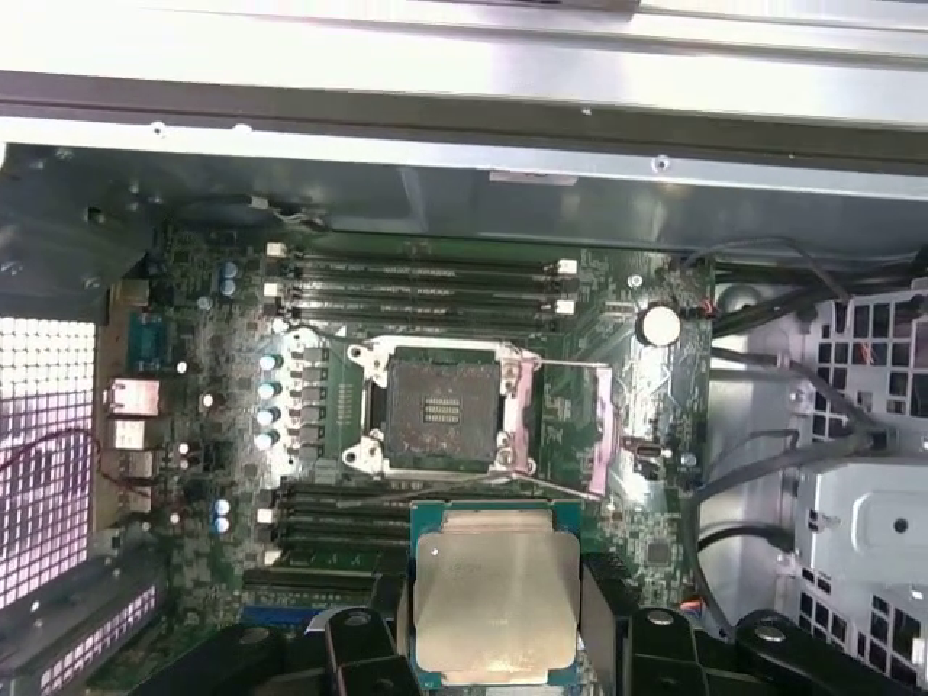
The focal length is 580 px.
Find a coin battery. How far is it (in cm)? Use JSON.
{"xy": [660, 322], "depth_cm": 30.5}
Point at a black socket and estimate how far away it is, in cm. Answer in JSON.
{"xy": [444, 409], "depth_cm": 30.5}
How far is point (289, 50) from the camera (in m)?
0.331
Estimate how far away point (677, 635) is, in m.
0.104
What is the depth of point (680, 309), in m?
0.311
